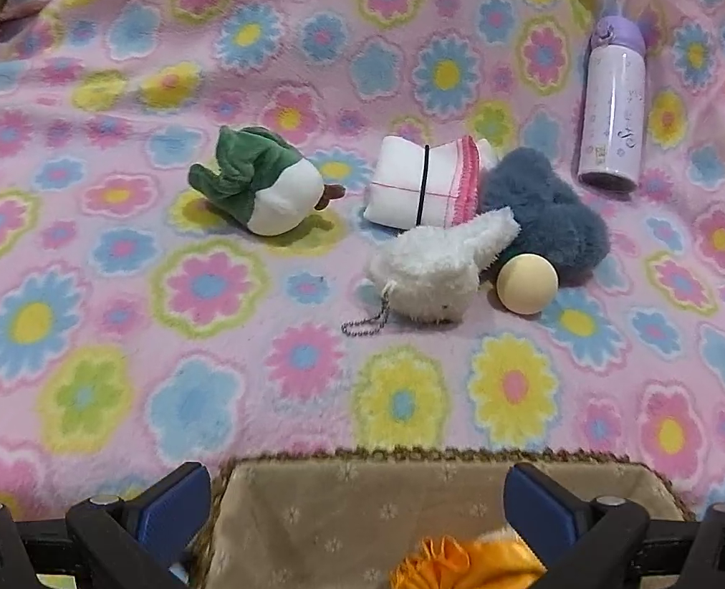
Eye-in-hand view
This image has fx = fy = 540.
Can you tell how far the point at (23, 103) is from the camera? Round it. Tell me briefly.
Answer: 15 inches.
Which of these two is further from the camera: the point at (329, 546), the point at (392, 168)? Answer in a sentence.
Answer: The point at (392, 168) is more distant.
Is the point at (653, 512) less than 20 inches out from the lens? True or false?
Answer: true
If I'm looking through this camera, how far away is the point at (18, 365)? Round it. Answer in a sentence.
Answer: It's 9 inches away.
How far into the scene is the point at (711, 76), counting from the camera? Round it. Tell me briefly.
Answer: 18 inches.
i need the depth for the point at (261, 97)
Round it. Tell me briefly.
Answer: Estimated at 18 inches.
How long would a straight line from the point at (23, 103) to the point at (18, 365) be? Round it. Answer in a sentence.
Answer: I'd say 10 inches.
